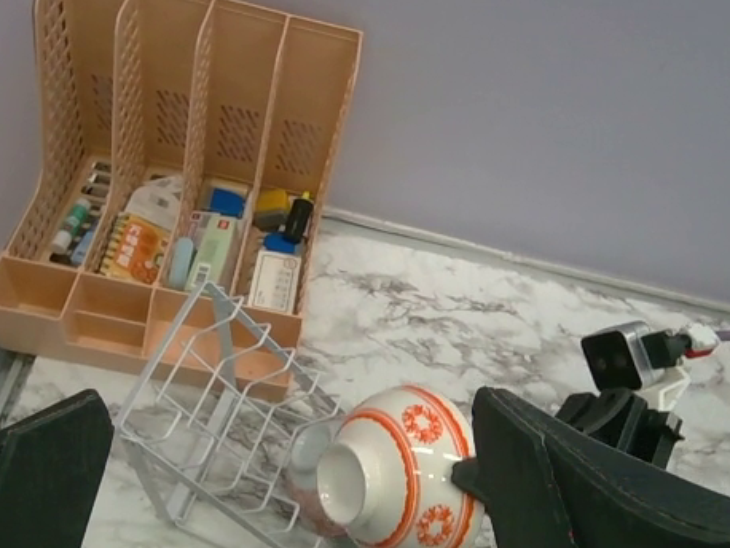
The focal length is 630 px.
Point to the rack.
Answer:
(228, 427)

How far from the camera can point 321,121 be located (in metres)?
0.787

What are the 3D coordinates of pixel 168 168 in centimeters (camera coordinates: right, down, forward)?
(-27.2, -14.6, 85.8)

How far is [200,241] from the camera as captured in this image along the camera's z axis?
0.753 metres

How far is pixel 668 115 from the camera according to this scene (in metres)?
0.757

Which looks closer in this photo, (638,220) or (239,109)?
(239,109)

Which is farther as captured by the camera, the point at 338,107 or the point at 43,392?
the point at 338,107

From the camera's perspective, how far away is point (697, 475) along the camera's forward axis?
2.587 feet

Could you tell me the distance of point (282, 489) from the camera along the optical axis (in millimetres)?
645

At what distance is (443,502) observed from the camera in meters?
0.336

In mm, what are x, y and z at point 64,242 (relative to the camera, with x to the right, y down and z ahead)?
(-366, -38, 740)

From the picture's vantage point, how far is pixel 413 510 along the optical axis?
332 millimetres

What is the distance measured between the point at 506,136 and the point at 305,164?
0.257m

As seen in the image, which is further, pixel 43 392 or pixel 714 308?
pixel 714 308

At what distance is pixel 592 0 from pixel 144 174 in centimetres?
57.3

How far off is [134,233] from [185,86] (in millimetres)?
190

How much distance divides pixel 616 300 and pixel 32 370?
788 millimetres

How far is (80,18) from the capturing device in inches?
27.43
